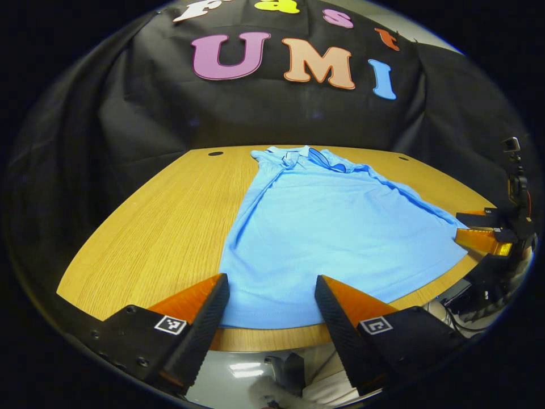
the wooden table at (164, 227) z distance from camera	0.229 metres
the light blue polo shirt at (328, 238) z distance from camera	0.211 metres
the spot at pixel (331, 215) z distance from camera	0.257 metres
the spot at pixel (120, 203) z distance from camera	0.630 metres
